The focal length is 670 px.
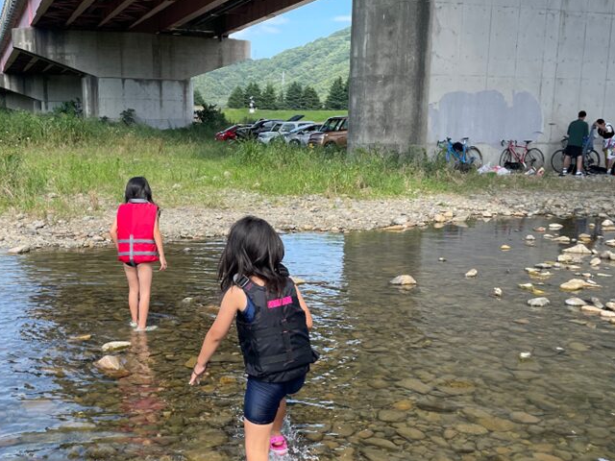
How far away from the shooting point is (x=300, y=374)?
3.05 meters

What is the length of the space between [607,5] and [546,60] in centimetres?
255

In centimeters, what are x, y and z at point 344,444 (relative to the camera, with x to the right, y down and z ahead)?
(21, 122, 380)

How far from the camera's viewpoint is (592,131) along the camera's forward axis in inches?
807

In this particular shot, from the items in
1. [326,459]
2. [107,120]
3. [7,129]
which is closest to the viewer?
[326,459]

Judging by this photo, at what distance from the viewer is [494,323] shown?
246 inches

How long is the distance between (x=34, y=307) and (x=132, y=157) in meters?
14.1

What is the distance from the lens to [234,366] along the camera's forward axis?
5.04 metres

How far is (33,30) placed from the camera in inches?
1433

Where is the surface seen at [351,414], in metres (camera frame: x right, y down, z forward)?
(0.27, 1.16, 4.20)

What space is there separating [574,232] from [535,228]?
668 millimetres

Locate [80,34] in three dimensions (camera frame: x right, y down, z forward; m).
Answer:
(-13.30, -11.49, 38.88)

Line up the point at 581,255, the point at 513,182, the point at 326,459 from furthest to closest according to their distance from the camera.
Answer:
1. the point at 513,182
2. the point at 581,255
3. the point at 326,459

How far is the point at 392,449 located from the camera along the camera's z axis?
3.76m

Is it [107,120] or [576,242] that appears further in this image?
[107,120]

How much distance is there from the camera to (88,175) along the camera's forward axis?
47.1 ft

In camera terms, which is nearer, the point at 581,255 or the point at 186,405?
the point at 186,405

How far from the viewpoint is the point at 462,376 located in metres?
4.92

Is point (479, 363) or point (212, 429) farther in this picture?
point (479, 363)

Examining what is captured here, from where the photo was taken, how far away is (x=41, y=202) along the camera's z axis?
11.8 m

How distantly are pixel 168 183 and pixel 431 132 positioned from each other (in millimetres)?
7550

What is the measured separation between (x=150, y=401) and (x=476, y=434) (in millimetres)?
2038

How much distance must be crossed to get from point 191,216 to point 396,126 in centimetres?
861
